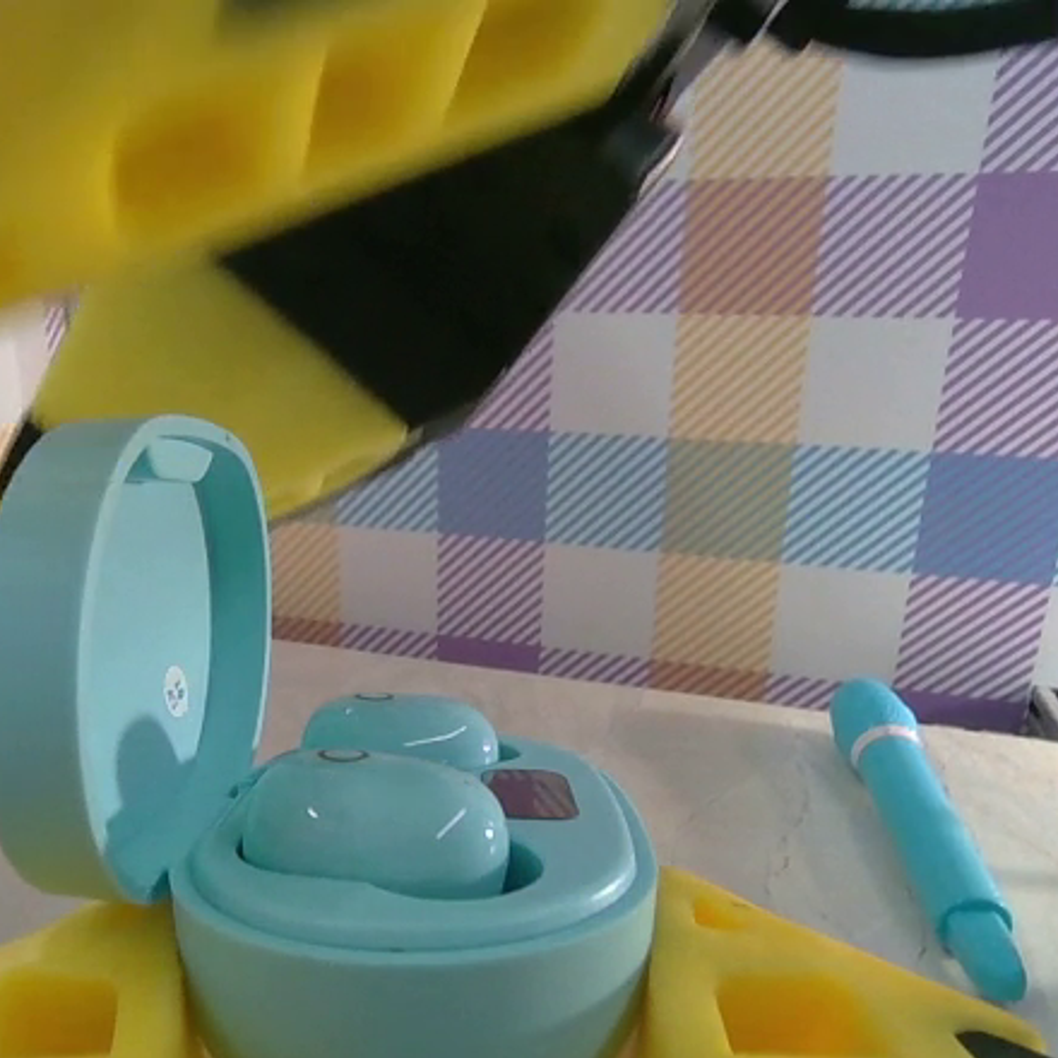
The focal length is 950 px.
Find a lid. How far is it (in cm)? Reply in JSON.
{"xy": [123, 599], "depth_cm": 8.4}
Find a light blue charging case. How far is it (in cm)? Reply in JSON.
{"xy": [390, 1020], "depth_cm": 5.9}
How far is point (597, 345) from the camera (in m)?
0.69
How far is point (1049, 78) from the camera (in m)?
0.56
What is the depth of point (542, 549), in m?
0.75
